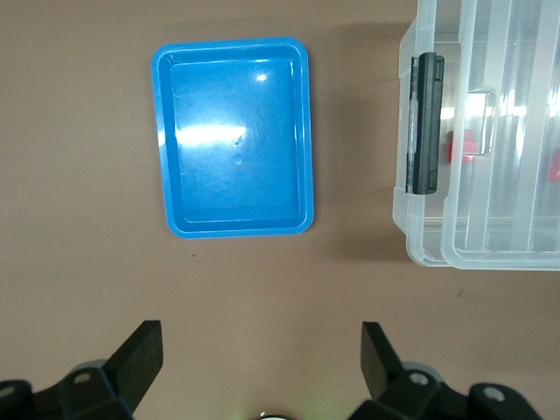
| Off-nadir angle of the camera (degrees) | 9 |
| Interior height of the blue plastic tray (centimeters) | 2.8 |
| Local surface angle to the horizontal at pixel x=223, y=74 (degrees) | 0 |
